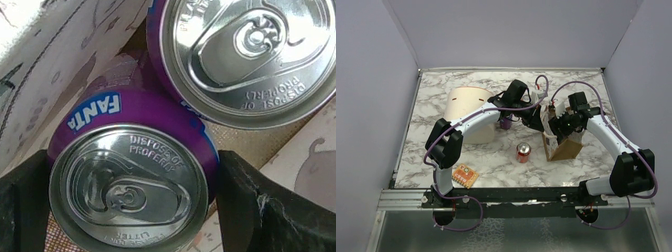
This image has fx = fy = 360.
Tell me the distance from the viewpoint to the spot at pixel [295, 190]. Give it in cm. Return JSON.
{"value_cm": 19.8}
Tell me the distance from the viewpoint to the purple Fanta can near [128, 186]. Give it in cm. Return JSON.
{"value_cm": 11.6}
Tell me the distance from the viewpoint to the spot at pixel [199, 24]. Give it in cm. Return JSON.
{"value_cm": 9.9}
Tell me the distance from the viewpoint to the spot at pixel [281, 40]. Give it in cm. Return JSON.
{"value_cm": 9.9}
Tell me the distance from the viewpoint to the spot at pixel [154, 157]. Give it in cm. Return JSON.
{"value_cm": 11.4}
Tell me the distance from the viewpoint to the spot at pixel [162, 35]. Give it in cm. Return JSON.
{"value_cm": 10.1}
